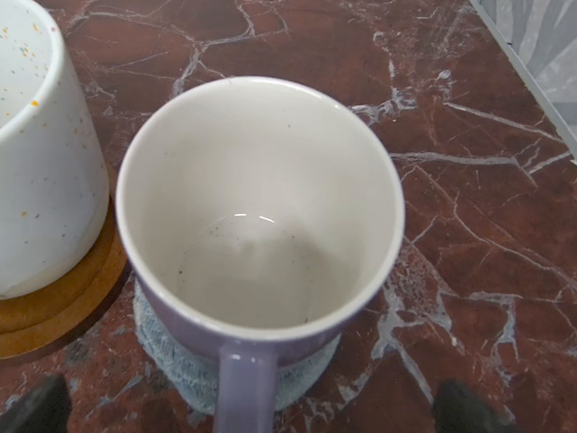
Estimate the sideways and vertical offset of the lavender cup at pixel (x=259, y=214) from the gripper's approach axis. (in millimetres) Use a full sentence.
To center the lavender cup at pixel (x=259, y=214) on the tool axis, the gripper moves 9 millimetres right and 20 millimetres down.
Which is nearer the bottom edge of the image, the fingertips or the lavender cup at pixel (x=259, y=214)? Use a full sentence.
The fingertips are nearer the bottom of the image than the lavender cup at pixel (x=259, y=214).
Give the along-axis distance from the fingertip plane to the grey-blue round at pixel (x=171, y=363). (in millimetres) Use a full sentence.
The grey-blue round at pixel (x=171, y=363) lies ahead of the gripper tips, along the gripper axis, by 53 millimetres.
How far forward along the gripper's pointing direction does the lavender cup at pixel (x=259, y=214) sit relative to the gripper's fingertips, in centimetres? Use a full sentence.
Along the gripper's pointing direction, the lavender cup at pixel (x=259, y=214) lies ahead of the fingertips by 11.3 centimetres.
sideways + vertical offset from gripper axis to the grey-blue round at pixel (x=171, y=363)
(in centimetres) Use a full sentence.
The sideways and vertical offset from the gripper's axis to the grey-blue round at pixel (x=171, y=363) is 3.1 centimetres left and 5.4 centimetres down.
